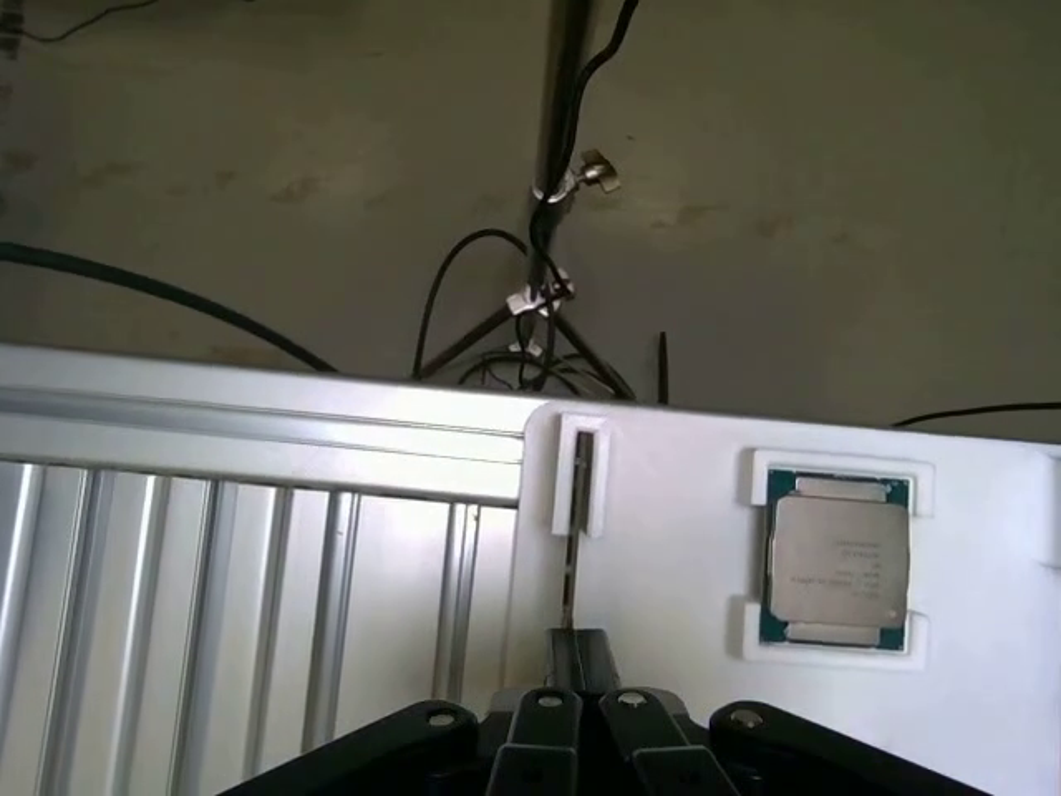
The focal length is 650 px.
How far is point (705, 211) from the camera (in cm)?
113.6
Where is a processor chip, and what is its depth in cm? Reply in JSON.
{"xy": [838, 529], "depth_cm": 19.8}
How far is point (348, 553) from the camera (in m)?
0.213
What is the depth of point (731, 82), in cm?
117.2
